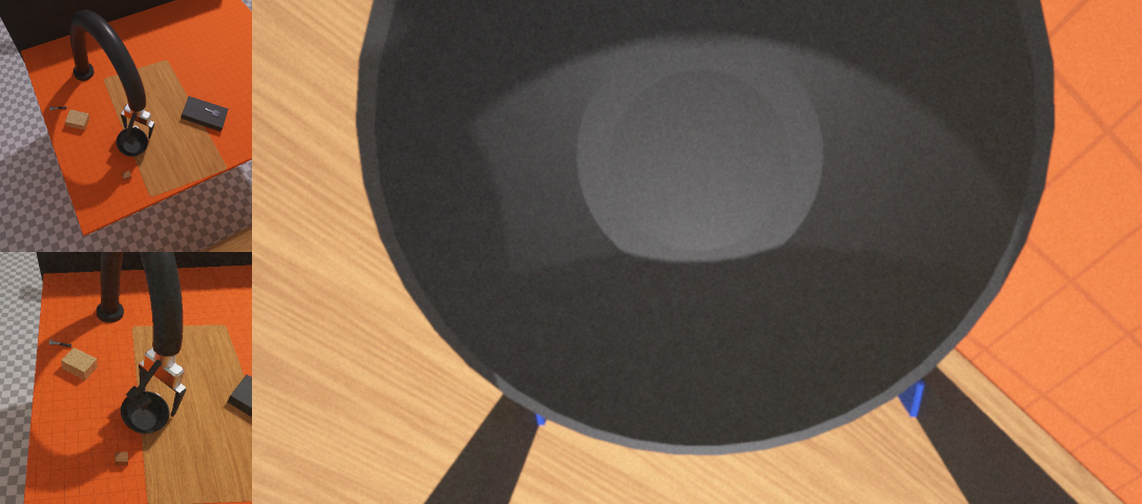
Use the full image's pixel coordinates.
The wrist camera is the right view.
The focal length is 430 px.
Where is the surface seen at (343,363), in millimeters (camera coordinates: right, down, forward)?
(-116, 37, 139)

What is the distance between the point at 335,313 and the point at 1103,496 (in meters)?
0.28

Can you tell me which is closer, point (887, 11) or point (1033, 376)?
point (887, 11)

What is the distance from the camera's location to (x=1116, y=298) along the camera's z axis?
0.437ft

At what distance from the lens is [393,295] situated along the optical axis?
0.13m

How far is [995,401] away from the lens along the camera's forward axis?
148 millimetres

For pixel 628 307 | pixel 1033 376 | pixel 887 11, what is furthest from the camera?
pixel 1033 376

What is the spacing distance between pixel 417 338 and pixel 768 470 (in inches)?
5.15

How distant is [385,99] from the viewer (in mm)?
70

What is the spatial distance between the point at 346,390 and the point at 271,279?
43 mm

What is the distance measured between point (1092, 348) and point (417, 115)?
0.20 meters

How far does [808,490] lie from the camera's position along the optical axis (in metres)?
0.17

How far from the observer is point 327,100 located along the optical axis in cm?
10.7

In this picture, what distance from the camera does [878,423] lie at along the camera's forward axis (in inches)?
5.96

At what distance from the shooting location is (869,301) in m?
0.10

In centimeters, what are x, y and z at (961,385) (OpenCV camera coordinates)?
(8.8, 4.5, 14.5)
